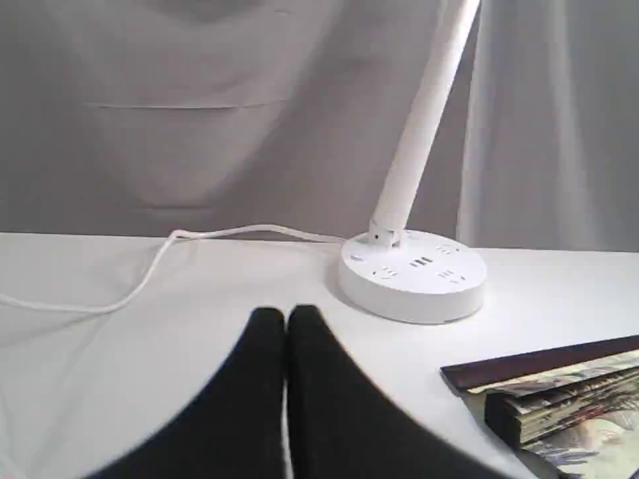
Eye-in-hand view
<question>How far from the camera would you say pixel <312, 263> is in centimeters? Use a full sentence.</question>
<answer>Pixel <312, 263> is at a depth of 66 centimetres.</answer>
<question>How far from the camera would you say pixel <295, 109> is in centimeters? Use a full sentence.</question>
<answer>Pixel <295, 109> is at a depth of 140 centimetres.</answer>
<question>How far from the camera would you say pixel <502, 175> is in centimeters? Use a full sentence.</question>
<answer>Pixel <502, 175> is at a depth of 143 centimetres.</answer>
